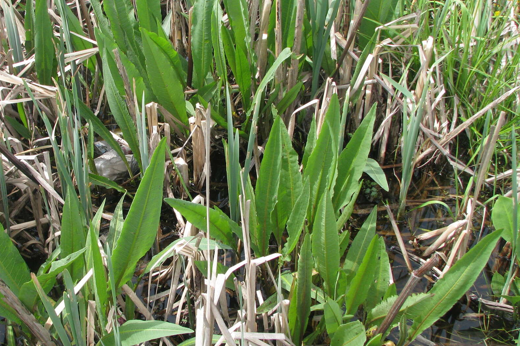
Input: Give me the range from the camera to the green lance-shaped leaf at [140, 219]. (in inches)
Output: 54.4 in.
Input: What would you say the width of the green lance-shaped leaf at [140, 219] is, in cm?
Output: 6.2 cm.
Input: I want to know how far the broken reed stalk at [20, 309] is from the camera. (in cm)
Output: 126.7 cm.
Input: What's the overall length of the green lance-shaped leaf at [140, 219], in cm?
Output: 30.0 cm.
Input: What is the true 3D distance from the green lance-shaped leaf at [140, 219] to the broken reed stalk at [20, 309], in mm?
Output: 278 mm.
